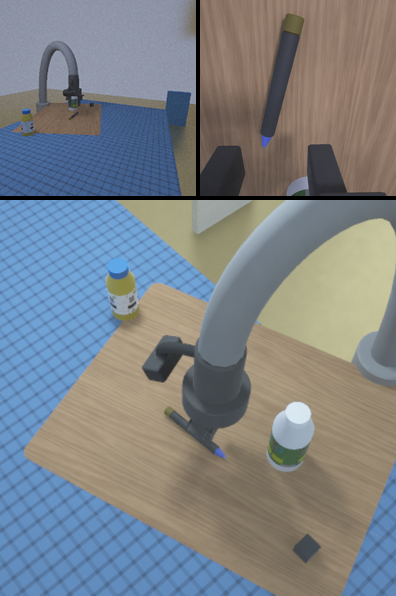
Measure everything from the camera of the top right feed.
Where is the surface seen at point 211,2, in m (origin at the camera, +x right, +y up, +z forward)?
(-0.060, 0.066, 0.108)

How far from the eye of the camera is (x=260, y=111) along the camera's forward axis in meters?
0.141

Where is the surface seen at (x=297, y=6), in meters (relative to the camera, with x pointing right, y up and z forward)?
(-0.001, 0.063, 0.110)

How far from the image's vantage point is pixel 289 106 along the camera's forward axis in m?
0.140

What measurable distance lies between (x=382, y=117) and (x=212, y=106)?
0.494ft

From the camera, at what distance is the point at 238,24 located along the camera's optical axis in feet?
0.374

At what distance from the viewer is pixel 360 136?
152 mm

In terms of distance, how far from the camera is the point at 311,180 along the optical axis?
7.2 centimetres

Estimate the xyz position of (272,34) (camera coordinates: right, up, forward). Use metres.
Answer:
(-0.019, 0.046, 0.117)

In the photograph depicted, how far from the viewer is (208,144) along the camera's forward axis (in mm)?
154

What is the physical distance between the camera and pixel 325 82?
5.19 inches

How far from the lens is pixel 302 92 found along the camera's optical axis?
13.5 cm

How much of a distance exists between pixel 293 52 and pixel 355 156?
0.393ft

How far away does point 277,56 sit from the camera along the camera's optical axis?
0.374 ft

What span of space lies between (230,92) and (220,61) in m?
0.026
